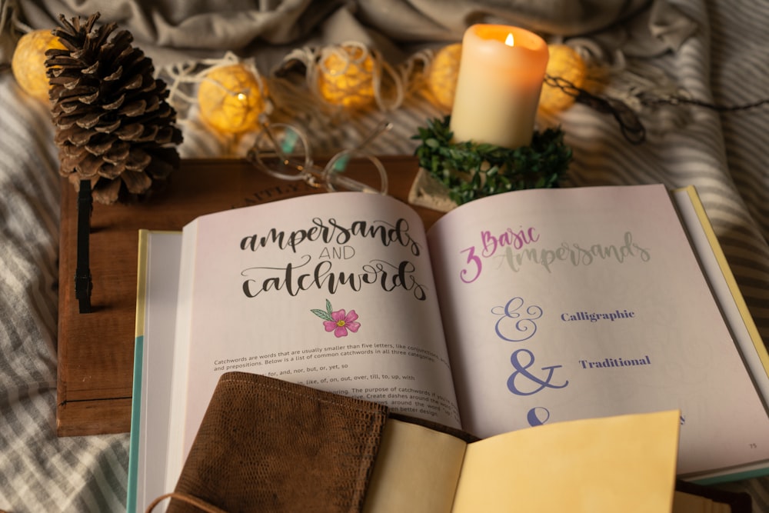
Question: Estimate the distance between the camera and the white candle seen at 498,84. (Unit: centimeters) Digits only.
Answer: 94.4

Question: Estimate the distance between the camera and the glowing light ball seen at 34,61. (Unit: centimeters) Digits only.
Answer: 100.9

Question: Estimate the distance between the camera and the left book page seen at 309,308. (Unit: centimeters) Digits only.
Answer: 83.6

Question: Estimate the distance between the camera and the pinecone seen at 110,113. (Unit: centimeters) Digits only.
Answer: 89.5

